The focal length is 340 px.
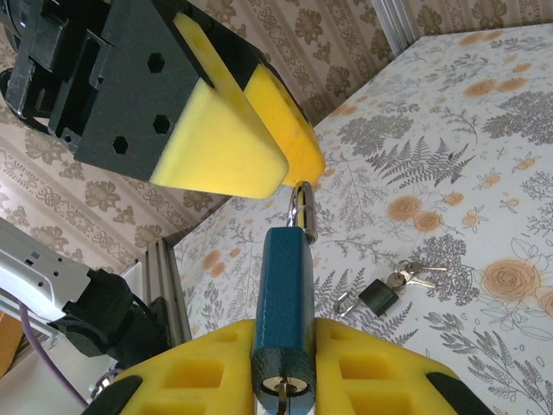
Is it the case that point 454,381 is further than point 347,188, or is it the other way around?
point 347,188

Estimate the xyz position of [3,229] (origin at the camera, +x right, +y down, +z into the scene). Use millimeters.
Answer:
(-297, 24, 359)

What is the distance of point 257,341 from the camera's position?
0.224 feet

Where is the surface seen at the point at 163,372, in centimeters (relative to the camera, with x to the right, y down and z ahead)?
(-2.3, 3.2, 6.6)

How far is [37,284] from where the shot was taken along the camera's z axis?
365 mm

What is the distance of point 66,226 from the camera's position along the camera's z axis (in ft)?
2.259

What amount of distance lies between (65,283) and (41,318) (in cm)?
4.9

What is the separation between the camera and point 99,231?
0.717 m

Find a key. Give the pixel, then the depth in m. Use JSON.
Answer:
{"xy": [282, 400], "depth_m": 0.070}

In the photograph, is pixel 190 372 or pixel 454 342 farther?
pixel 454 342

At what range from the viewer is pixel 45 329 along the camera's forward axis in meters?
0.402

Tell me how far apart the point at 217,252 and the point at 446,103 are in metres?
0.440

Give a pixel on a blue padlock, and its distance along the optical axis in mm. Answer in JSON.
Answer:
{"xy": [285, 294], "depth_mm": 77}

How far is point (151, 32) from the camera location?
95 millimetres

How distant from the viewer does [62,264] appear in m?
0.393

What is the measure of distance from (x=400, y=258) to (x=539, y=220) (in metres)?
0.129

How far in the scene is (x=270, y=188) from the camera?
0.114 m

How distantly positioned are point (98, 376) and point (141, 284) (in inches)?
6.97

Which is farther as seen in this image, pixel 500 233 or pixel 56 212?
pixel 56 212
